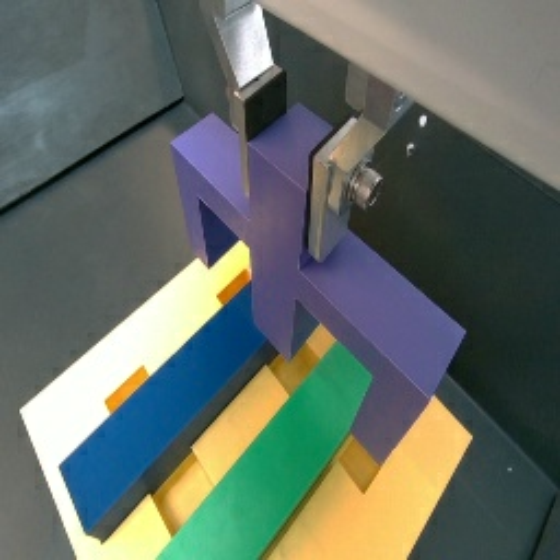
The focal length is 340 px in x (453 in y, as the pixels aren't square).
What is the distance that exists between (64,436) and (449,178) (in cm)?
31.7

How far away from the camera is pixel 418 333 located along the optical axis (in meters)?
0.135

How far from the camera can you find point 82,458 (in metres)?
0.203

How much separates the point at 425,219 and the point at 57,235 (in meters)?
0.383

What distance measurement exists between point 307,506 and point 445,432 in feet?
0.352

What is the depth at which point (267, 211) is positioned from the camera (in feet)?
0.475

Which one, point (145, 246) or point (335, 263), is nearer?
point (335, 263)

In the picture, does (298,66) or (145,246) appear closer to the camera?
(298,66)

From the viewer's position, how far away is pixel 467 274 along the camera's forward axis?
28.1 cm

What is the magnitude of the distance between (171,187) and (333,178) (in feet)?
1.128

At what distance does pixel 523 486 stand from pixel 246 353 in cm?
24.5

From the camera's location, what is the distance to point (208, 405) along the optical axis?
22.4 centimetres

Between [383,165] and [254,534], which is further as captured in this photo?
[383,165]

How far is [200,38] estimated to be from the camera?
1.352 ft

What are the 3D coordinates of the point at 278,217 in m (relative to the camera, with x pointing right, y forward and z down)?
(0.002, 0.141, -0.019)

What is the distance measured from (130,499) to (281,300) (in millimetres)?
134

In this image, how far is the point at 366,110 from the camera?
10.9 centimetres

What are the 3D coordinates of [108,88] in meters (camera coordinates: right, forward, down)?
(-0.216, 0.441, -0.187)

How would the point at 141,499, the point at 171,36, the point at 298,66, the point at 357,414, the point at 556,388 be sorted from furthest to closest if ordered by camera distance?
1. the point at 171,36
2. the point at 298,66
3. the point at 556,388
4. the point at 141,499
5. the point at 357,414

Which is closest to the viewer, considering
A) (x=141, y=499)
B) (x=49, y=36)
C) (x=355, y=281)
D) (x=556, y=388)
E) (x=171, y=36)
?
(x=355, y=281)

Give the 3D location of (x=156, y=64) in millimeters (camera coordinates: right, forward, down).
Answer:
(-163, 470, -224)

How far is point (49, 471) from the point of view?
0.224 meters

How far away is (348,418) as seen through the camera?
0.218 meters
